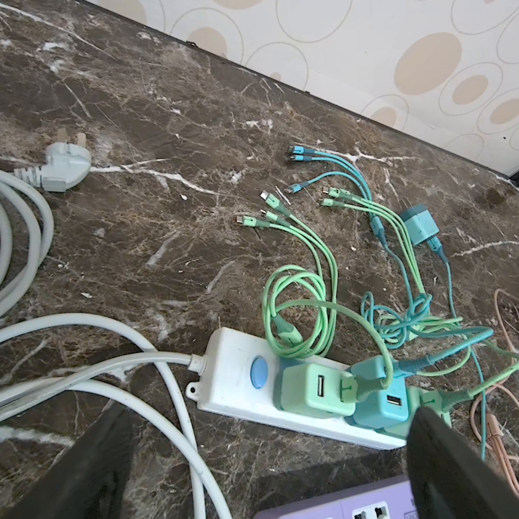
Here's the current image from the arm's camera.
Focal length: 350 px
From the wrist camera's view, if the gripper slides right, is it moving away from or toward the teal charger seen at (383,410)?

Toward.

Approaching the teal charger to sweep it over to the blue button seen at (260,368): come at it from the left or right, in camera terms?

Right.

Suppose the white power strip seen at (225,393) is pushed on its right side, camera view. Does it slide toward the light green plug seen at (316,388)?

No.

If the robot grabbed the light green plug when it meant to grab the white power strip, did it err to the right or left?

Right.

